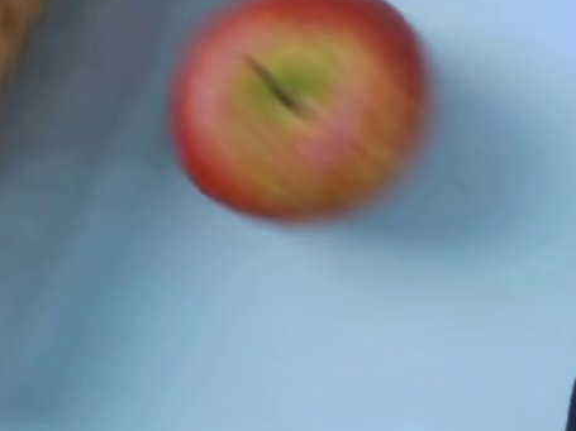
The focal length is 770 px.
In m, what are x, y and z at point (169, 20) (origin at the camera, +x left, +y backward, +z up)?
(0.045, -0.287, 0.073)

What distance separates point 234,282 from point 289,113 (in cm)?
9.3

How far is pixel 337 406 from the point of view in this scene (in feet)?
0.98

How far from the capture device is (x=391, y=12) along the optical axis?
0.791 feet

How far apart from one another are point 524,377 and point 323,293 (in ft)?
0.27

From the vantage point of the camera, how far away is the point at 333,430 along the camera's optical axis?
11.78 inches

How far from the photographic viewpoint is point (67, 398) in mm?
296

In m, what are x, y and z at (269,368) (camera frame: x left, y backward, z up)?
(0.007, -0.297, -0.059)

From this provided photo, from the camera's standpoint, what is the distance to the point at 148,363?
29.6 centimetres

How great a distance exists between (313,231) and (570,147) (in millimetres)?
100

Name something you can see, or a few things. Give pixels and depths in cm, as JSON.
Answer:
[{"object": "red apple", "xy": [299, 100], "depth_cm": 22.4}]

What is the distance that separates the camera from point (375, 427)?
0.30 meters

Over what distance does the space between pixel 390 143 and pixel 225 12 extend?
6.7 cm

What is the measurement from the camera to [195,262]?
294mm

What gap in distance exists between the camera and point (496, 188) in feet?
0.97
